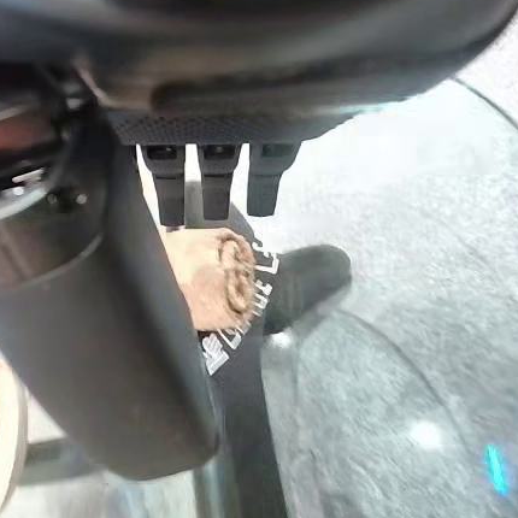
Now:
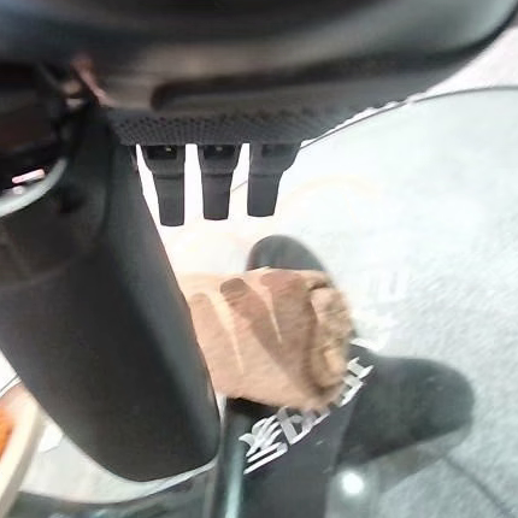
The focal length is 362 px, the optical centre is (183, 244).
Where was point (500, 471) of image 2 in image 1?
[373, 307]
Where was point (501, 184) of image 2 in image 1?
hidden
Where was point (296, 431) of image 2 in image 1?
[233, 340]
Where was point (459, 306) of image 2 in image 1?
[334, 193]
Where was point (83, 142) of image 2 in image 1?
on the gripper
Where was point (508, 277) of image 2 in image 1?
[366, 162]
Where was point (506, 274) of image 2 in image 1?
[364, 160]
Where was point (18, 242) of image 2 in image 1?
on the gripper
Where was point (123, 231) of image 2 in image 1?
on the gripper
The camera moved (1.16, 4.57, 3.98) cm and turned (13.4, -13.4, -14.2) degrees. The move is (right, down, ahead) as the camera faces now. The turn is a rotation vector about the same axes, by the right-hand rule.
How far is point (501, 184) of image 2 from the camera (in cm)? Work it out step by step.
In image 1: hidden, so can't triangulate
Estimated depth ≈ 54.7 cm
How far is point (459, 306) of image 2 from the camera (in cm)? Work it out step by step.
In image 1: (334, 193)
Lens distortion: small
Corrected for the turn = (334, 193) rotated by (-13.4, 13.4, 14.2) degrees = (446, 333)
Parallax in y = 333 − 306 = 27 px
Pixels from centre = 333 − 244 = 89 px
Depth = (focal length × move down − pixels from centre × move ahead) ÷ parallax = (362 × 4.57 − 89 × 3.98) ÷ 27 = (1654.34 − 354.22) ÷ 27 = 1300.12 ÷ 27 = 48.2 cm
